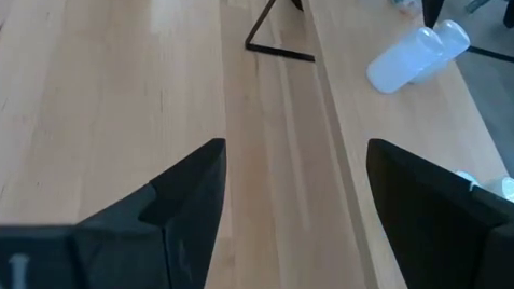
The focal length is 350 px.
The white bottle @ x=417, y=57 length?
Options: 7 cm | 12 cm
7 cm
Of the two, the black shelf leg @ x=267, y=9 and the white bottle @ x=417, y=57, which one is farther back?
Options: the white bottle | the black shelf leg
the black shelf leg
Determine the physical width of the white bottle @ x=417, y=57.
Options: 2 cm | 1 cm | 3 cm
3 cm
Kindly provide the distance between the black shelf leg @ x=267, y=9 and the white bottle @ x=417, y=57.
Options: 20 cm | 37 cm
20 cm
